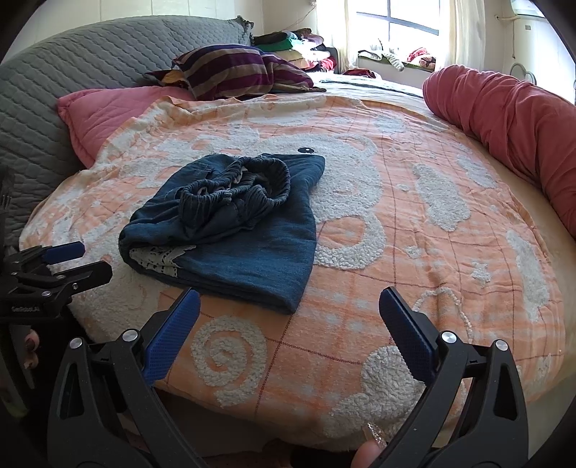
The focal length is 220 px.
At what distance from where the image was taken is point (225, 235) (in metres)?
0.20

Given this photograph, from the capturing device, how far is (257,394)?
0.411 feet

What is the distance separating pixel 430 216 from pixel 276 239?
20.2cm

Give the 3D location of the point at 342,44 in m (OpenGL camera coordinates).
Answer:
(0.638, 2.156, -1.843)

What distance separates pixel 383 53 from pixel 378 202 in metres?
2.94

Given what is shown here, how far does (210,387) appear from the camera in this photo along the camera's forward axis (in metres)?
0.13

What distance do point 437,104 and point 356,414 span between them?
0.93m

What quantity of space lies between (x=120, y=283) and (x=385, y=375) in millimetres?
264

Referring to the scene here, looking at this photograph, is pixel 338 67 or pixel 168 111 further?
pixel 338 67

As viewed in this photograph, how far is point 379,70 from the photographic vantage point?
6.678 feet

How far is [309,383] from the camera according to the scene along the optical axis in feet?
0.42

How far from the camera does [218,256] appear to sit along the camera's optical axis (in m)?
0.18

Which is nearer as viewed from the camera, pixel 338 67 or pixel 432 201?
pixel 432 201

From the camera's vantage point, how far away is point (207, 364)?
13.9cm

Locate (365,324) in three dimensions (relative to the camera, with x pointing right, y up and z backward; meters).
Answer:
(0.059, -0.073, -0.152)

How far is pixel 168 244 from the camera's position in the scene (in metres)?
0.18

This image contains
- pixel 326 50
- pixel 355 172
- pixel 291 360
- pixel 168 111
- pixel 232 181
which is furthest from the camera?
pixel 326 50
